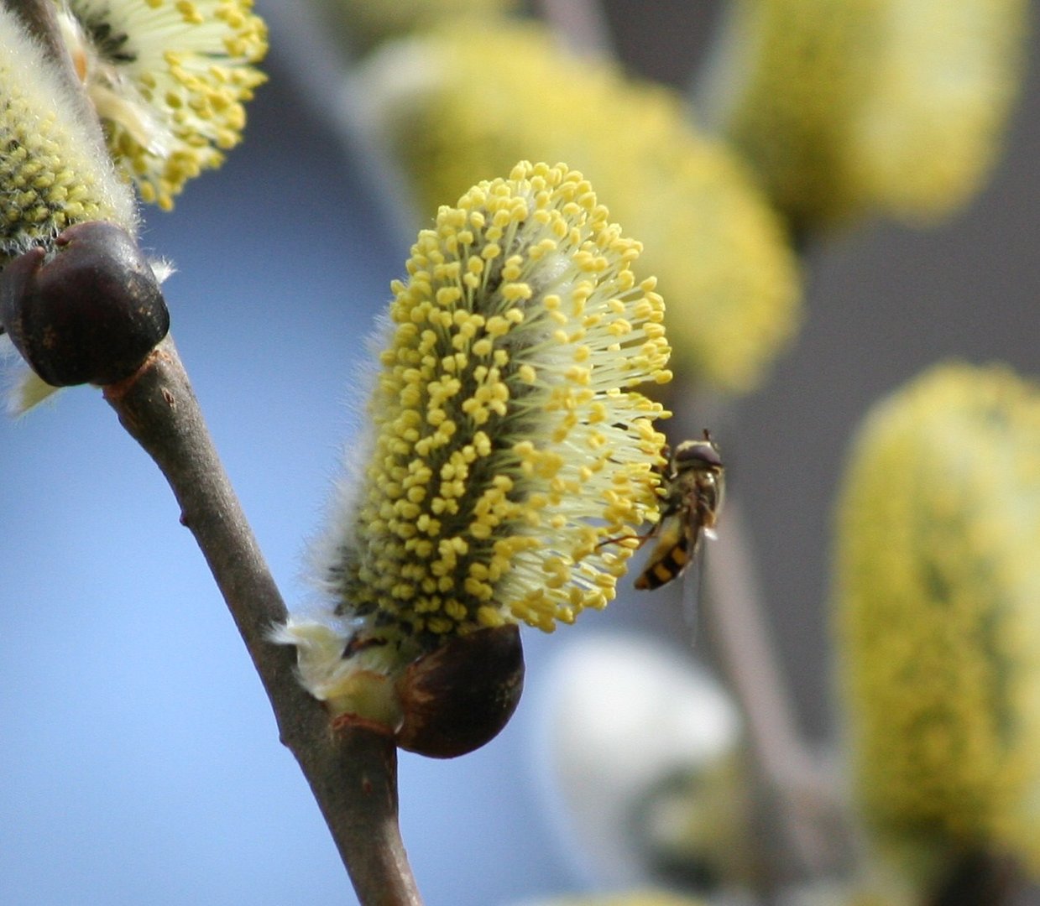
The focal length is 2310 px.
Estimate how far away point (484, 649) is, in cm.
12.1
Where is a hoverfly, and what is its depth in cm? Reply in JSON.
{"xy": [684, 510], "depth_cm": 14.0}
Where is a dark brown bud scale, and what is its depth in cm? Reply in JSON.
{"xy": [461, 693], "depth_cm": 12.1}
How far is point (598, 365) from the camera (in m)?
0.126
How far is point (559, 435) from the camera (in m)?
0.122
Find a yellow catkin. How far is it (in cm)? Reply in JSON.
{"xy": [507, 417], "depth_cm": 12.3}
